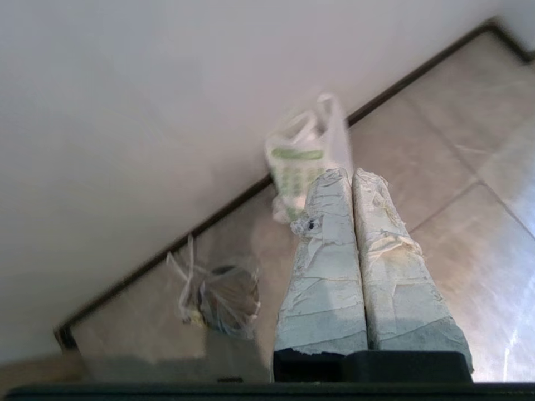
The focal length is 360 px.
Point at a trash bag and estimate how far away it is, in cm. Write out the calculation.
Location: (300, 161)
Edges: (266, 164), (351, 151)
Size in pixels = √((351 − 266)² + (164 − 151)²) = 86 px
Actual size ≈ 21.5 cm
Distance = focal length × actual size / size in pixels = 360 × 21.5 / 86 = 90.0 cm
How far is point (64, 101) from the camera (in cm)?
48.1
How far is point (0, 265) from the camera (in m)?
0.67
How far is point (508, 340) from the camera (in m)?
0.92
